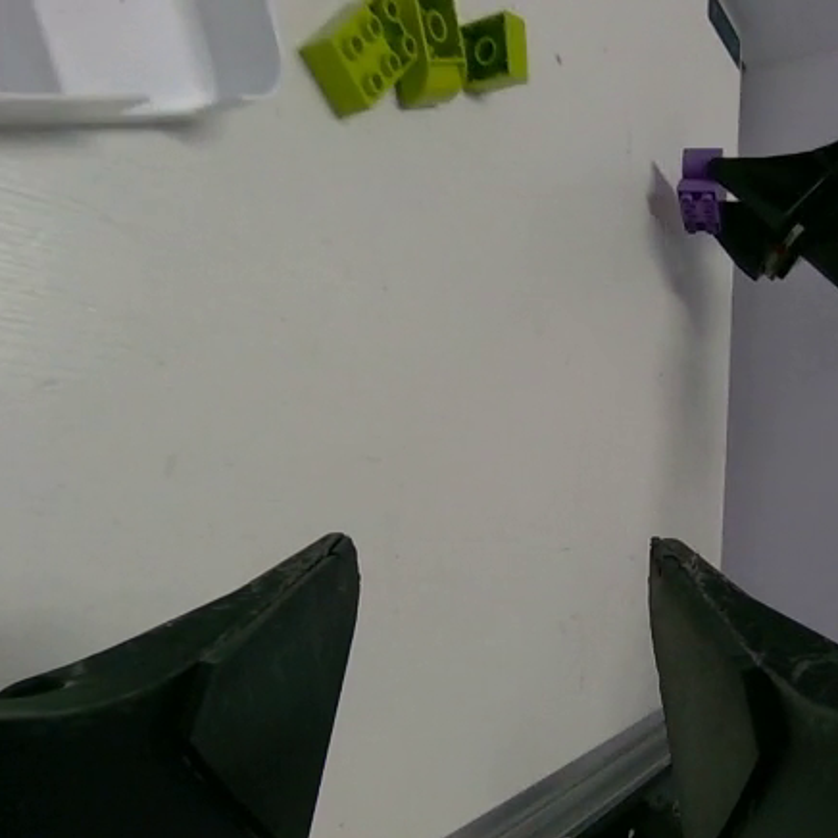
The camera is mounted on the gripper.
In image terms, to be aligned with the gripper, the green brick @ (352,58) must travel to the right.
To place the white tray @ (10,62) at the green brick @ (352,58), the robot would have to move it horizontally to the right in the image.
